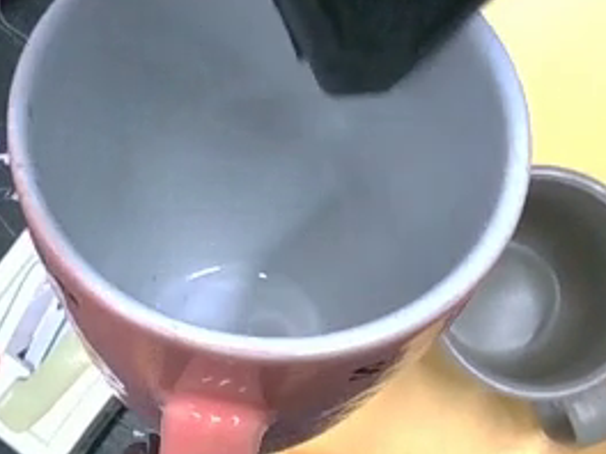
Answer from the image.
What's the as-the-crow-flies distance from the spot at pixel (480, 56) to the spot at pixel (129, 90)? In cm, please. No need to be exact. ~5 cm
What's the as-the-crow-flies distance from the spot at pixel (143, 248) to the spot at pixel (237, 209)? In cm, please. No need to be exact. ~2 cm
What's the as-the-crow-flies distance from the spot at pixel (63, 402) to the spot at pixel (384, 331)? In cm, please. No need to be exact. ~19 cm
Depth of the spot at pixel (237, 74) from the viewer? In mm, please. ~149 mm
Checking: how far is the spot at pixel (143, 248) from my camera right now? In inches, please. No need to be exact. ~6 in
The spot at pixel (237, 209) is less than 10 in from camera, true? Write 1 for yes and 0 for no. 1
